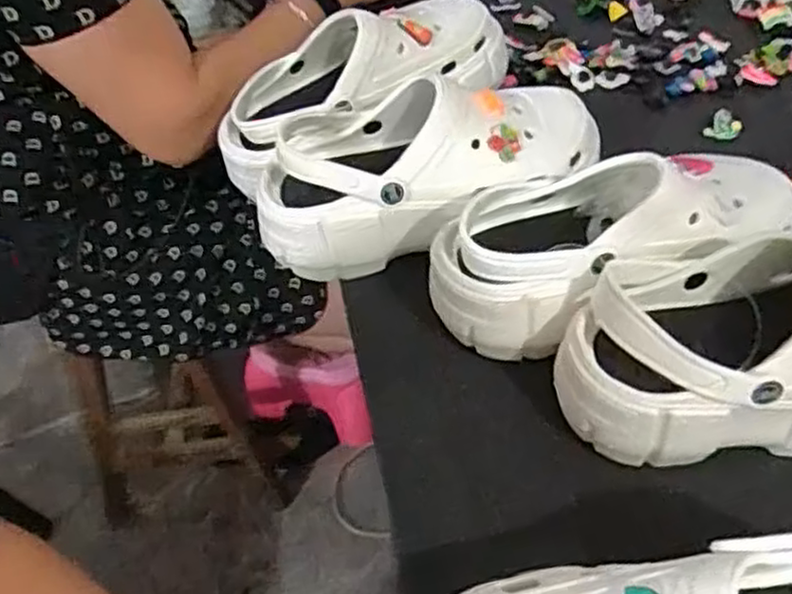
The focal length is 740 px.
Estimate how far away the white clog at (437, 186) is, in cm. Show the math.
Opposite edges: (259, 231), (594, 117)
Physical size ≈ 26.2 cm
Apparent size = √((594 − 259)² + (231 − 117)²) = 354 px
Distance from the camera = focal length × physical size ÷ apparent size = 740 × 26.2 ÷ 354 = 54.8 cm
